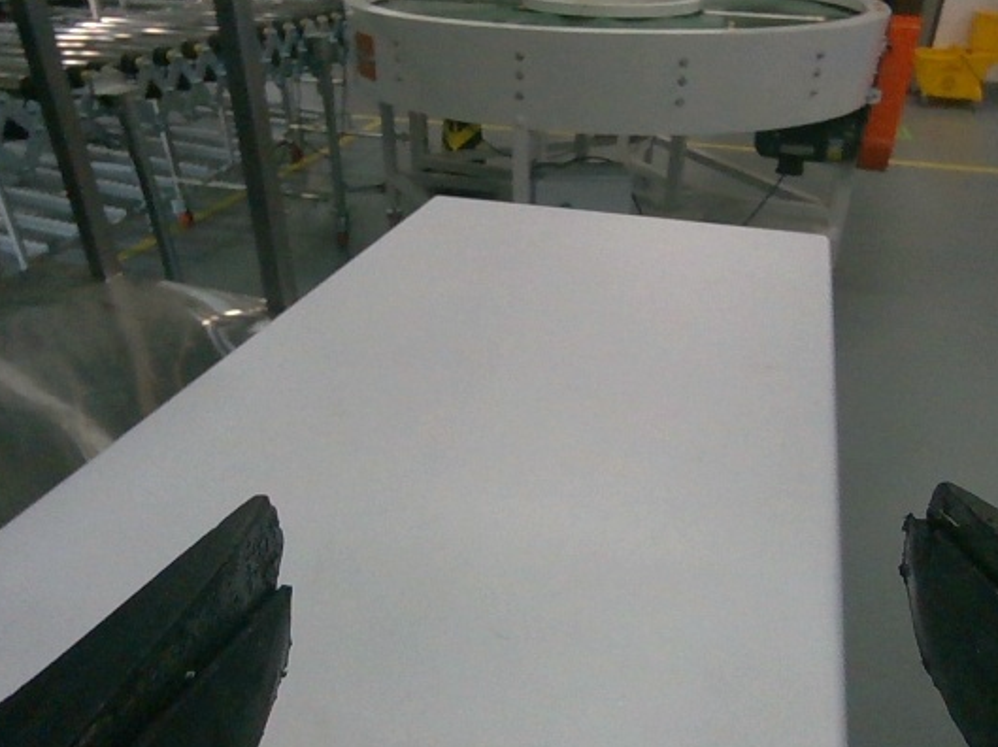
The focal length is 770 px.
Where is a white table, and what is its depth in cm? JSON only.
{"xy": [557, 451], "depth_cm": 53.4}
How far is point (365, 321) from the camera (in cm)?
70.1
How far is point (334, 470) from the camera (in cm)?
51.1
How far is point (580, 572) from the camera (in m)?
0.43
